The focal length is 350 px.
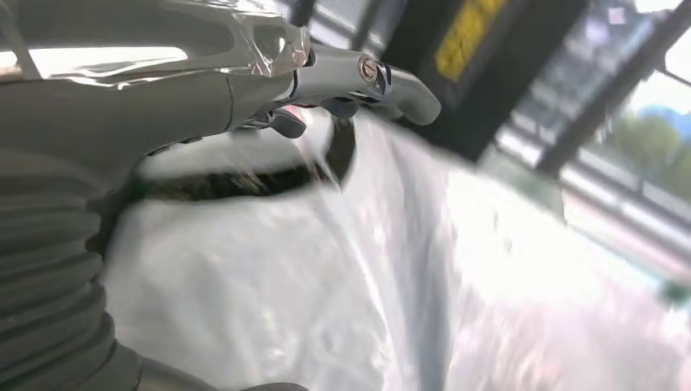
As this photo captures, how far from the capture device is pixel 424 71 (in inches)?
12.17
